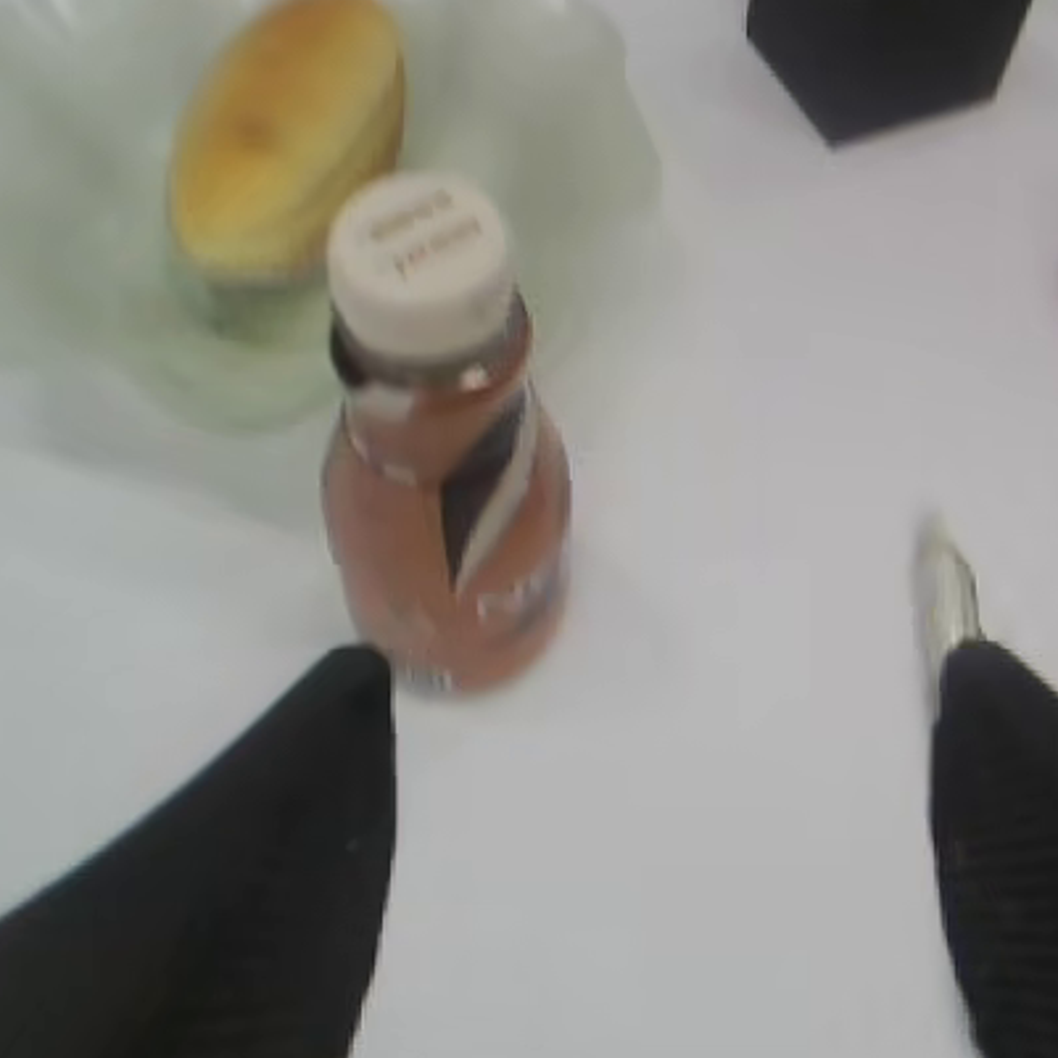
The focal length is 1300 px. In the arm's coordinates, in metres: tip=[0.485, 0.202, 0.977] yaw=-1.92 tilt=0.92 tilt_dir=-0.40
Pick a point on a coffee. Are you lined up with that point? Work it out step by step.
Coffee: pixel (441, 441)
Spot straight below the gripper: (579, 1021)
Gap right in the picture ≈ -0.035 m
Gap up in the picture ≈ 0.086 m
Picture right, in the arm's axes = (cos(yaw), sin(yaw)) = (cos(-1.92), sin(-1.92)) = (-0.342, -0.940)
Picture up, in the arm's axes = (-sin(yaw), cos(yaw)) = (0.940, -0.342)
Move = gap right × picture right + gap up × picture up = -0.035 × (-0.342, -0.940) + 0.086 × (0.940, -0.342) = (0.093, 0.003) m
New position = tip + move = (0.485, 0.202) + (0.093, 0.003) = (0.578, 0.205) m
Distance to move = √(0.093² + 0.003²) = 0.093 m
Lined up (within 0.02 m)? 0.093 ≥ 0.02, so no
